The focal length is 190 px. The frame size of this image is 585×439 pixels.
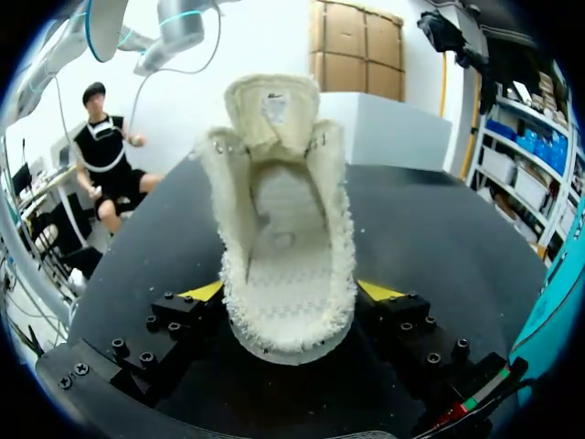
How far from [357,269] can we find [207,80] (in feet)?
5.31

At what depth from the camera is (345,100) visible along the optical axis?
0.32 metres

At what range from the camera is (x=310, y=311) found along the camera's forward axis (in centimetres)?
9.1

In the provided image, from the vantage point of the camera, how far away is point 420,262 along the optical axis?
0.15 meters

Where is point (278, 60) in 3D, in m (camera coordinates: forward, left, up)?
(1.100, 0.105, 1.168)

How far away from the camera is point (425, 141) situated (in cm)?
34.1

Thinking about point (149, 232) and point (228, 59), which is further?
point (228, 59)

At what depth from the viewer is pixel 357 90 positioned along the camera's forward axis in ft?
3.84

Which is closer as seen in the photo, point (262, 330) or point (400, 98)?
point (262, 330)

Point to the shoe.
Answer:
(282, 246)

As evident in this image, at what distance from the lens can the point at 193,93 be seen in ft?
3.78

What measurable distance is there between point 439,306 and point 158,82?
6.301ft

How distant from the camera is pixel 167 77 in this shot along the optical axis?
1.01 m

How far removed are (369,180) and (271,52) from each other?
55.88 inches

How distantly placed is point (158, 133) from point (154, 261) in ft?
5.60

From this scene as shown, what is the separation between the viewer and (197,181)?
0.930 feet

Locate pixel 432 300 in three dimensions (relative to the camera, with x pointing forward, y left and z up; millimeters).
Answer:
(113, -111, -66)

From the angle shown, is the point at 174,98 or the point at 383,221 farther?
the point at 174,98
